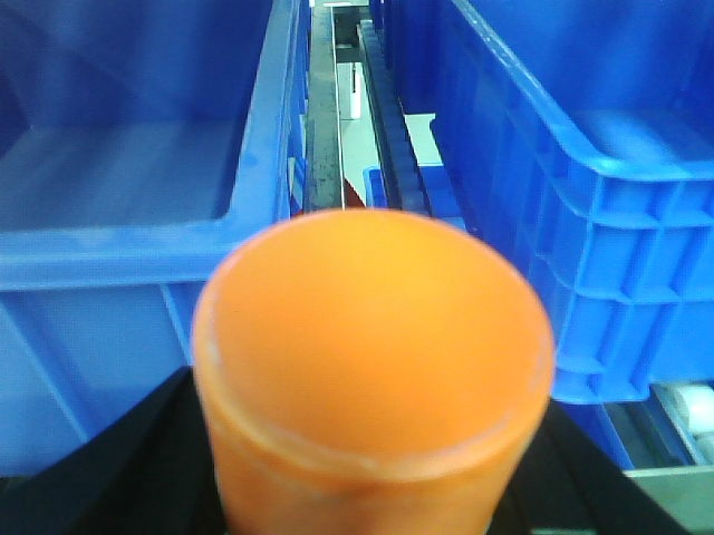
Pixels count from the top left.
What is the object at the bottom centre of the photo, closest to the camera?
A rounded orange cylinder
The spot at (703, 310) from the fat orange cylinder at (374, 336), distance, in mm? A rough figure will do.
286
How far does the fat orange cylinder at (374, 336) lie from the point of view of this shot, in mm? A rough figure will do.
73
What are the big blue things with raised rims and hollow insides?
They are blue plastic bins.
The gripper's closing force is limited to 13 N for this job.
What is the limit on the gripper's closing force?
The closing force is limited to 13 N.
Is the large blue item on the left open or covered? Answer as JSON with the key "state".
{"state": "open"}
